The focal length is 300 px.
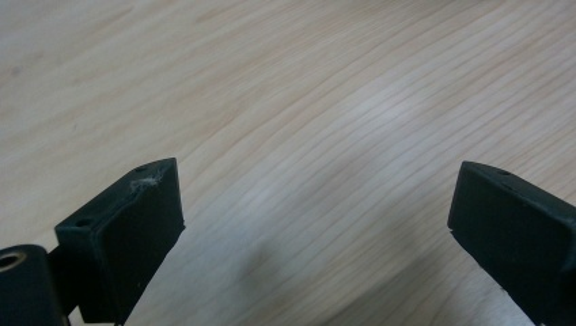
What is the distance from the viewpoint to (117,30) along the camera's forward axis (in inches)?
8.36

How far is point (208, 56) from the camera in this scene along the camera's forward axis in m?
0.18

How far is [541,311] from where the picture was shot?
0.07 m

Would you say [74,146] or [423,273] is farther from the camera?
[74,146]

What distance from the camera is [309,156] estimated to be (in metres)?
0.14

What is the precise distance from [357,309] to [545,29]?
6.43 inches

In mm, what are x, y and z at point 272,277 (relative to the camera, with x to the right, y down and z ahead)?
(-5, 45, 114)

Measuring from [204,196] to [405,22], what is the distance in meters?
0.14

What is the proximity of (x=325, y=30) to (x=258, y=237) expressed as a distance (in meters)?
0.12

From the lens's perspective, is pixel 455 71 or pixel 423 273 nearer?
pixel 423 273

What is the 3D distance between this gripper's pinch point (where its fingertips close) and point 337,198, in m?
0.02

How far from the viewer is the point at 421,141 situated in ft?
0.42

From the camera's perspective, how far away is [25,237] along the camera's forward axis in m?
0.14

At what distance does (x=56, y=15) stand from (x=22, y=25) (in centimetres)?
3.1

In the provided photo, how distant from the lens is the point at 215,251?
0.12m

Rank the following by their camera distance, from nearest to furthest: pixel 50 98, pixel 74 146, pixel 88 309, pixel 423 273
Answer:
1. pixel 88 309
2. pixel 423 273
3. pixel 74 146
4. pixel 50 98

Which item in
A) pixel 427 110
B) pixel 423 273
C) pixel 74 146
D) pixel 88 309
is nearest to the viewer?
pixel 88 309

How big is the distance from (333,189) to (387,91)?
2.31 inches

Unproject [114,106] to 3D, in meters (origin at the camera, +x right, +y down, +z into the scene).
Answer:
(-0.103, -0.034, 0.175)

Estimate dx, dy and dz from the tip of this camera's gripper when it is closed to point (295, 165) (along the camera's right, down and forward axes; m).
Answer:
(-0.007, -0.006, 0.023)

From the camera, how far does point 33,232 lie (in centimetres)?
14.3

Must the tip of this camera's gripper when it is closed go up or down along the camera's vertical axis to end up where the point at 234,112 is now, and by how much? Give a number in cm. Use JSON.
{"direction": "up", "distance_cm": 3.4}

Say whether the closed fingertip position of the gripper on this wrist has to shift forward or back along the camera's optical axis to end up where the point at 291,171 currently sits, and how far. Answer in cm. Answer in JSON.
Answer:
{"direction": "forward", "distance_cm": 2.2}

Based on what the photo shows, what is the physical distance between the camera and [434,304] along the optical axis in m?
0.10

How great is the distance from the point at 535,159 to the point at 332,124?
8.4cm

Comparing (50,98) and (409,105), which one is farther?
(50,98)

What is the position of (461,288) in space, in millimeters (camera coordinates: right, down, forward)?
(60, 43, 100)
